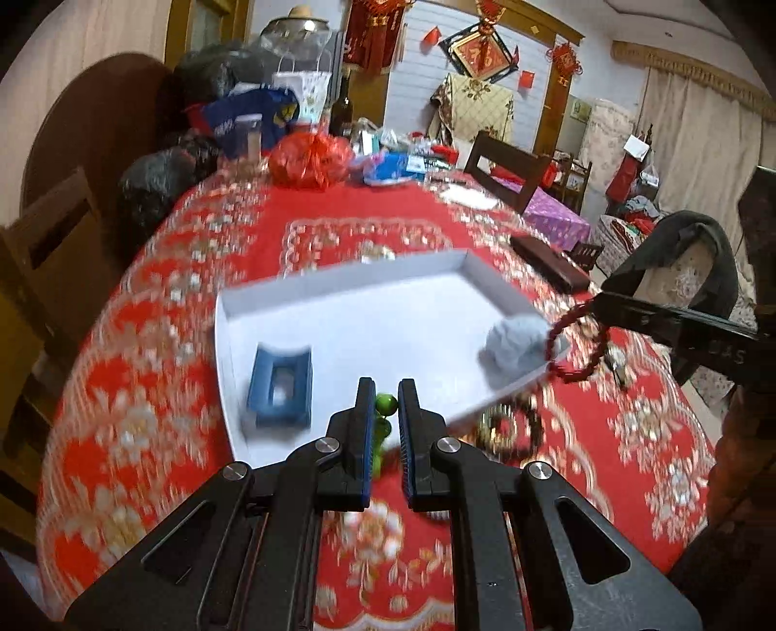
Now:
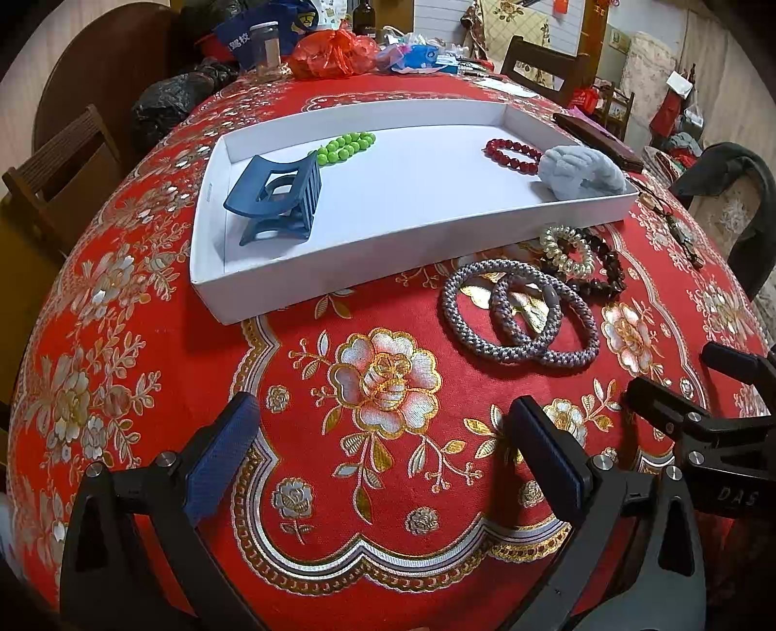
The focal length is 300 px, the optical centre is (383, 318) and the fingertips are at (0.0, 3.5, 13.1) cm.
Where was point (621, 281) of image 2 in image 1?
[541, 438]
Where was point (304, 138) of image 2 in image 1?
[292, 296]
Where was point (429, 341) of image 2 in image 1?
[397, 506]
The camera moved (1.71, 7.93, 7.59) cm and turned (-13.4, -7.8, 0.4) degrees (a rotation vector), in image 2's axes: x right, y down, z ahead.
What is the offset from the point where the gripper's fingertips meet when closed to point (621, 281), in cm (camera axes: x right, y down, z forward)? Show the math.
Same point in image 1: (541, 438)
Lens distortion: too large to triangulate
Depth by eye ≈ 14.6 cm
Right of the camera ≈ 15.2 cm
Down from the camera ≈ -2.3 cm
Offset = (right, down, depth) - fingertips = (15.2, -2.3, 14.6) - (0.0, 3.5, 13.1) = (15.2, -5.8, 1.5) cm
Between the fingers? no
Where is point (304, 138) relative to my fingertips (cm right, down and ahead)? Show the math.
Same point in image 1: (292, 296)
Lens distortion: too large to triangulate
Depth by eye ≈ 25.1 cm
Right of the camera ≈ -7.9 cm
Down from the camera ≈ -17.8 cm
Offset = (right, down, depth) - fingertips = (-7.9, -17.8, 25.1) - (0.0, 3.5, 13.1) = (-7.9, -21.3, 12.0) cm
Between the fingers? no
